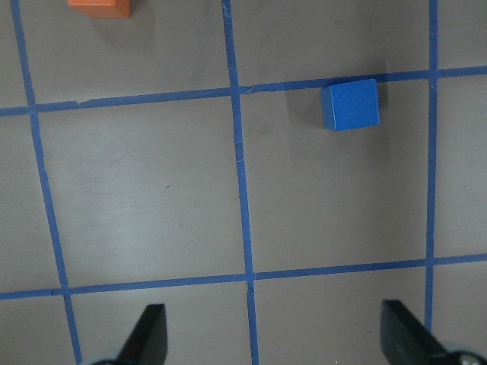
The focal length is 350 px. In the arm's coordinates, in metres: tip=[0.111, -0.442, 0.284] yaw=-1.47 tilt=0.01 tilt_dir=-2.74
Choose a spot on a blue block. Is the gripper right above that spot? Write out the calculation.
Blue block: pixel (348, 103)
Going straight down, the gripper lands at: (254, 200)
Gap right in the image ≈ 0.102 m
Gap up in the image ≈ 0.113 m
Image right, in the arm's axes = (cos(yaw), sin(yaw)) = (cos(-1.47), sin(-1.47)) = (0.101, -0.995)
Image up, in the arm's axes = (-sin(yaw), cos(yaw)) = (0.995, 0.101)
Move = gap right · image right + gap up · image up = 0.102 · (0.101, -0.995) + 0.113 · (0.995, 0.101) = (0.123, -0.090) m
New position = tip + move = (0.111, -0.442) + (0.123, -0.090) = (0.234, -0.532) m
Distance to move = √(0.123² + (-0.090)²) = 0.152 m
Lined up (within 0.02 m)? 0.152 ≥ 0.02, so no
